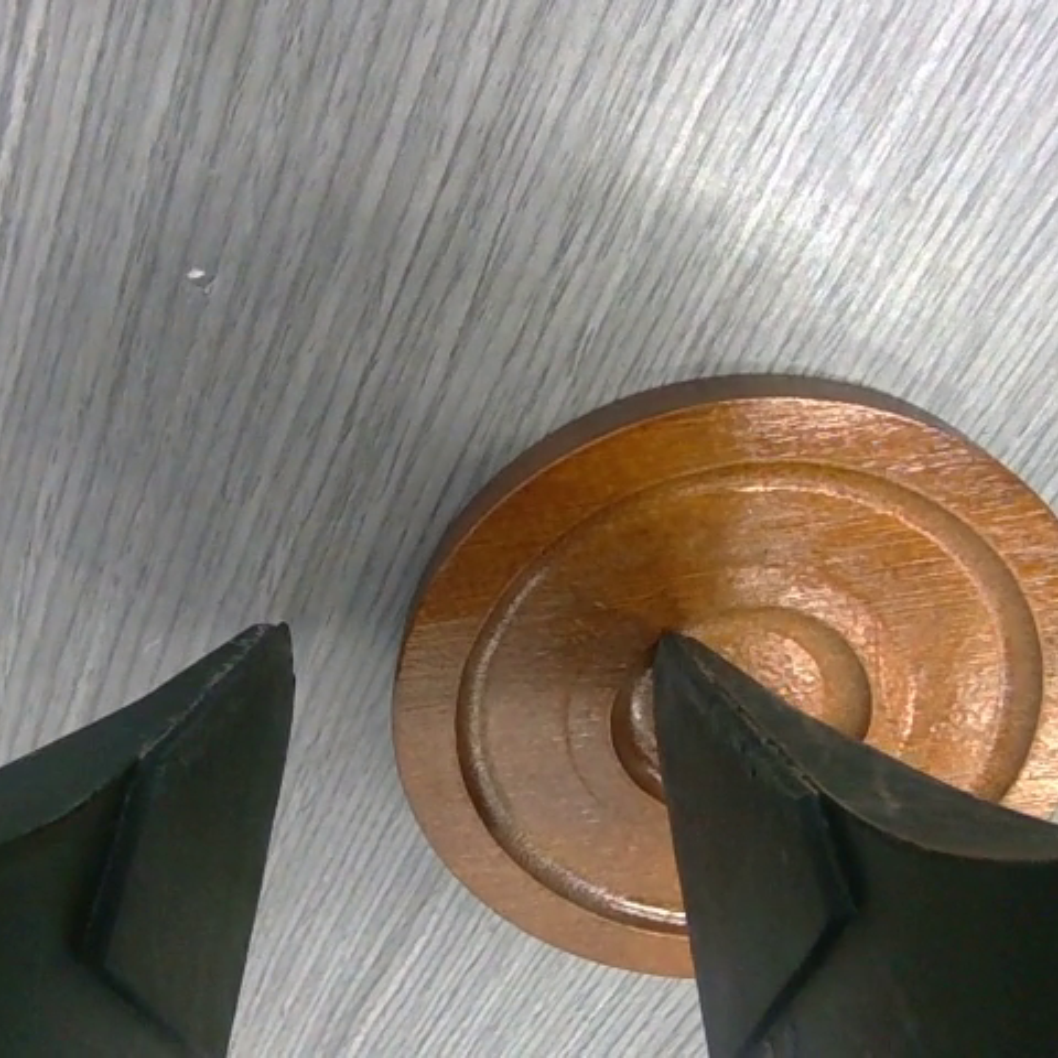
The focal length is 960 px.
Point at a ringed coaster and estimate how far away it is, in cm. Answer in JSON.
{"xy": [761, 512], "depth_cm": 13.6}
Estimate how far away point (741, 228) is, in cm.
12.7
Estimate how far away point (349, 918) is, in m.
0.183
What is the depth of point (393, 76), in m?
0.121
